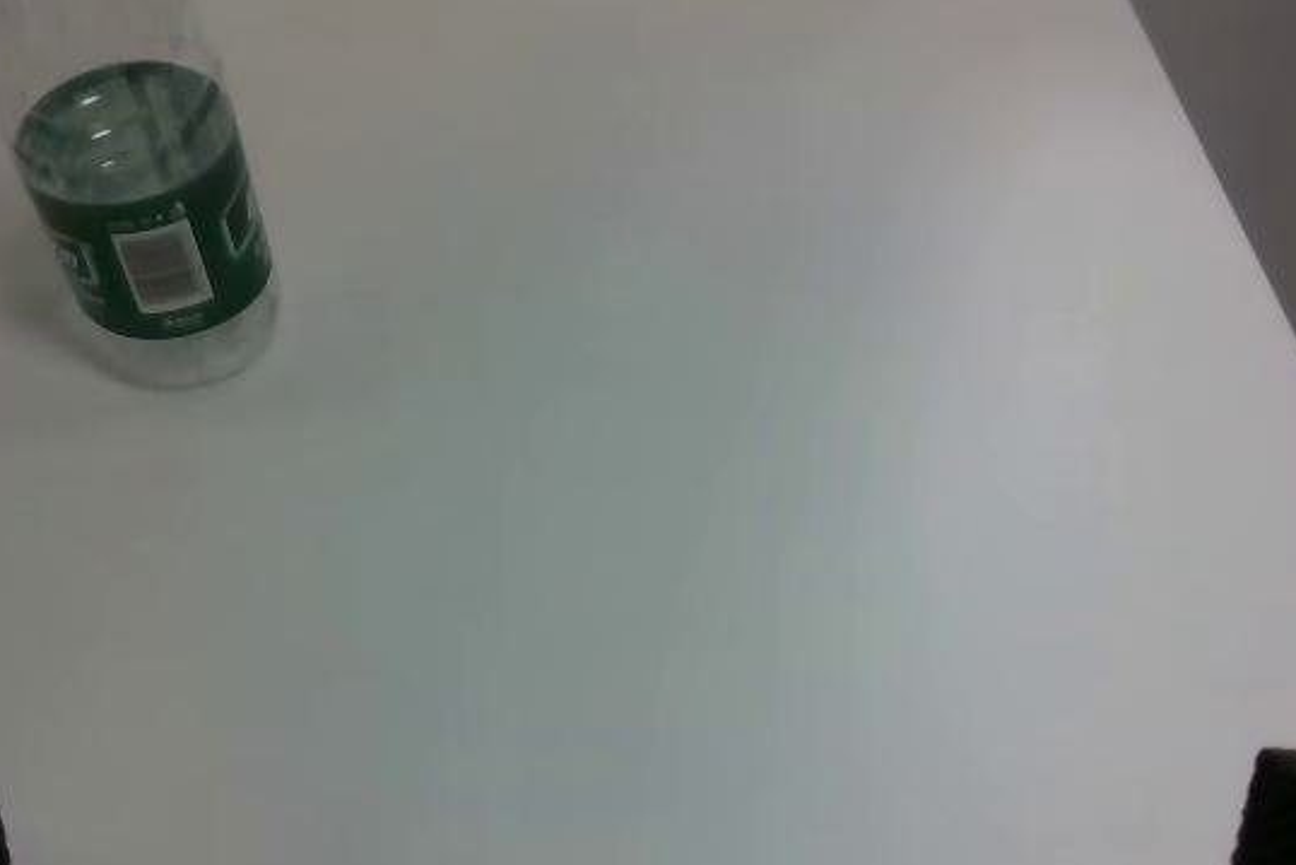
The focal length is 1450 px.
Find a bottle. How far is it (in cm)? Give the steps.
Pixel: (102, 78)
Endpoints: (30, 192), (234, 121)
Span in the image = sqrt((234 - 30)^2 + (192 - 121)^2) = 216 px
Actual span: about 5.7 cm
Distance from the camera = focal length * actual span / span in the image = 1450 * 5.7 / 216 = 38.3 cm
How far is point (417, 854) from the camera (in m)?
0.350
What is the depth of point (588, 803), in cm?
35.8
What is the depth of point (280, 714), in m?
0.374
